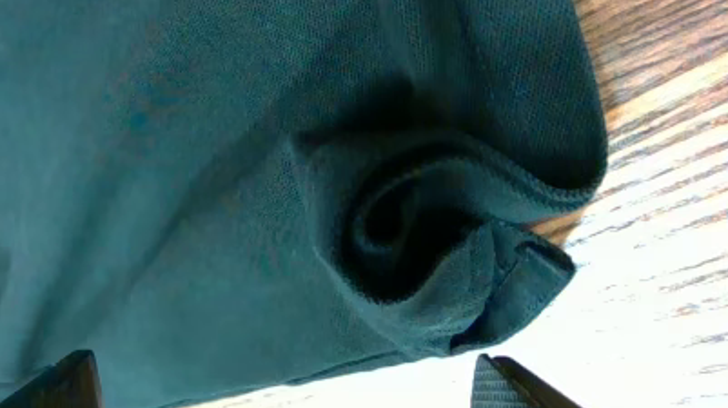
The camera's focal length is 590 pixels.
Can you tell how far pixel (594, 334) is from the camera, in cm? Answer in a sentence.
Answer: Pixel (594, 334) is at a depth of 15.4 cm.
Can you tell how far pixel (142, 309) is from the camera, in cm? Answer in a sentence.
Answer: Pixel (142, 309) is at a depth of 21.6 cm.
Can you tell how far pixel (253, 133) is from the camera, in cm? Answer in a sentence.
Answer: Pixel (253, 133) is at a depth of 16.0 cm.
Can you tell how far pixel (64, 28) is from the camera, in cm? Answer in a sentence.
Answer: Pixel (64, 28) is at a depth of 17.3 cm.
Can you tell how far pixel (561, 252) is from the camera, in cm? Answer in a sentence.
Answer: Pixel (561, 252) is at a depth of 14.2 cm.
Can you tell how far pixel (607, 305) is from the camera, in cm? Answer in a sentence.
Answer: Pixel (607, 305) is at a depth of 14.8 cm.
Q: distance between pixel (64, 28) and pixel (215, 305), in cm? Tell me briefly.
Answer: Straight-line distance, pixel (64, 28) to pixel (215, 305): 10.2 cm.
